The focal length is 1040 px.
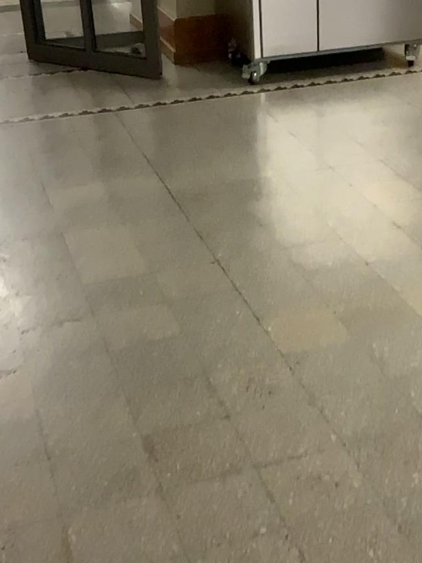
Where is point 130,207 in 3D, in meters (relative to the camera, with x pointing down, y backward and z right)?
(-0.25, -3.46, -0.26)

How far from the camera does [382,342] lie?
2561mm

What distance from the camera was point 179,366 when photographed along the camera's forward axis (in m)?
2.54

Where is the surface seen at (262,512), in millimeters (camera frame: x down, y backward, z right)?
(451, -2032, 100)

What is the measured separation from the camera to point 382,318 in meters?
2.67

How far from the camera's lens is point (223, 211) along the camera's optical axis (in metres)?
3.37

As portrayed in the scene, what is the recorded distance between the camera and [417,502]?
202cm

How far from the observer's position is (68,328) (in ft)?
9.03

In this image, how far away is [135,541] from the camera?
6.51 feet

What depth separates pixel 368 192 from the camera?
3449 mm

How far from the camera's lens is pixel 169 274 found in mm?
2988

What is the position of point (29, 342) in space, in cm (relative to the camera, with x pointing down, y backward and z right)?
(16, -270, -46)
